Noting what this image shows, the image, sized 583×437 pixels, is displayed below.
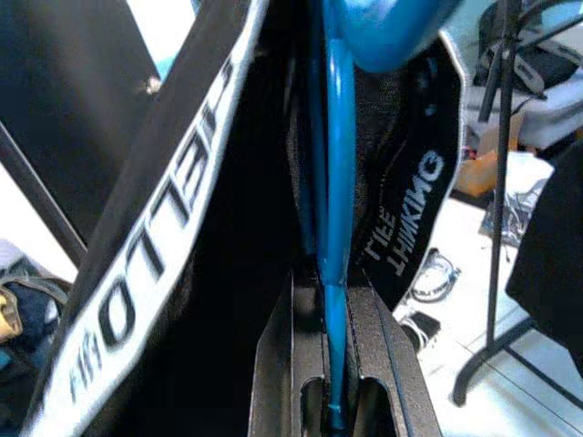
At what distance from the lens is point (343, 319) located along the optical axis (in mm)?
74

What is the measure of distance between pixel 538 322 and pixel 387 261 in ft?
2.123

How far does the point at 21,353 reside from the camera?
24.90 inches

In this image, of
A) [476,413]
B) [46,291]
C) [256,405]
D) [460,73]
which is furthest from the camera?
[476,413]

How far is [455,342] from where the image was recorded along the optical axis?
1.060 meters

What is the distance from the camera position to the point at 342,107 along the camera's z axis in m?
0.065

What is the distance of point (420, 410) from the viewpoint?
0.062 metres

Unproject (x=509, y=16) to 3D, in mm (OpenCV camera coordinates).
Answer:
(334, -303, 557)

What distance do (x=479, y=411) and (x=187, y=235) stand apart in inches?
42.56

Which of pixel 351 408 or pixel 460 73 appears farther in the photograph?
pixel 460 73

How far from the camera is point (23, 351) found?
2.089 ft

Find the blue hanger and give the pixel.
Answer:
[337,181]

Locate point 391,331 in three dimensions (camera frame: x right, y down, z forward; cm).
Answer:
(2.0, 2.4, 7.4)

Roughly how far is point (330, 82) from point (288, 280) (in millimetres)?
43

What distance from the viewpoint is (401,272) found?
0.142 metres

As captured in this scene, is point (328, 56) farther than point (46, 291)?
No

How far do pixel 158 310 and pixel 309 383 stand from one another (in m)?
0.037

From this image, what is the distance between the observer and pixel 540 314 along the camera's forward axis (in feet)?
2.023
